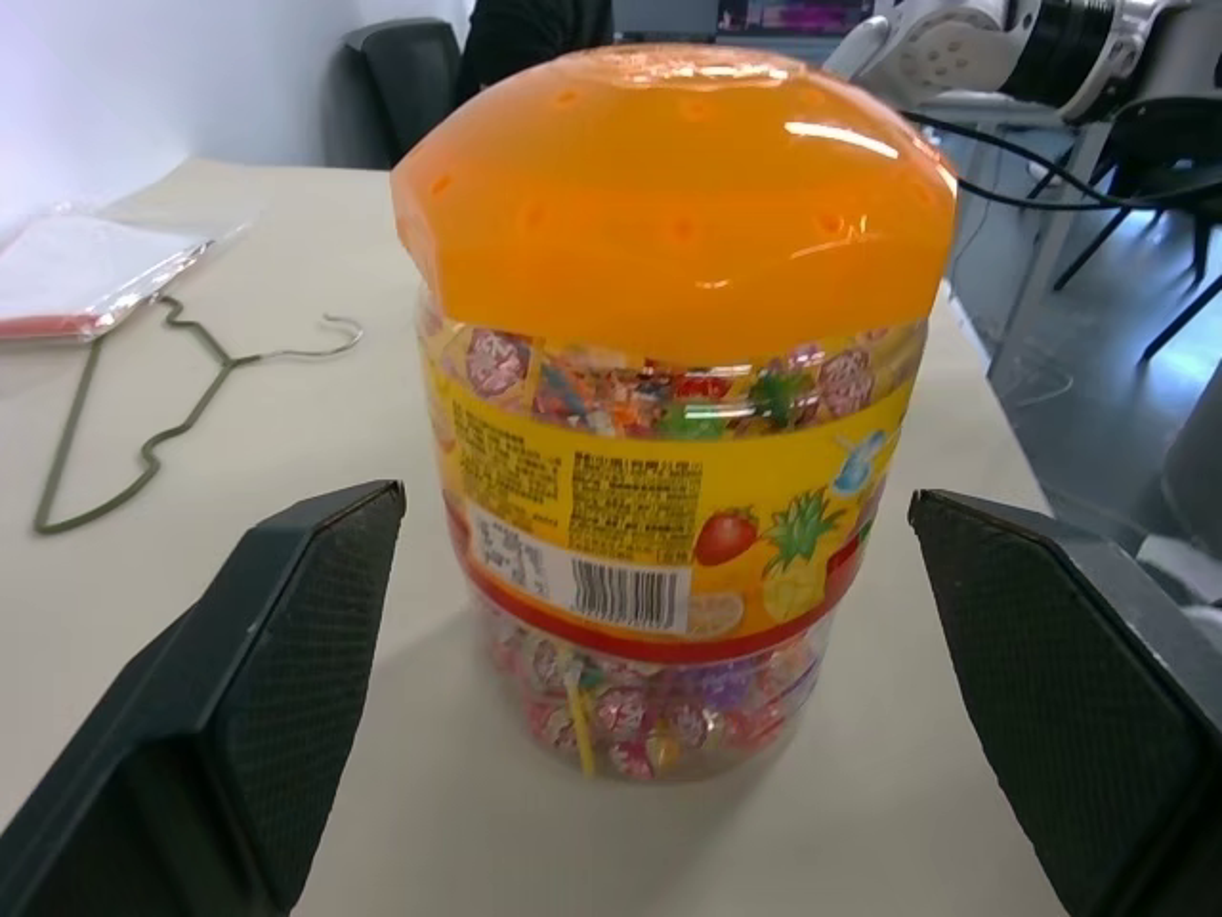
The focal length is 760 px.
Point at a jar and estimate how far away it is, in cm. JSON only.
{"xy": [707, 453], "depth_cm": 15.4}
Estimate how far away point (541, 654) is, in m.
0.227
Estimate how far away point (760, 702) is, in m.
0.228
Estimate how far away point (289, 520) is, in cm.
7.8
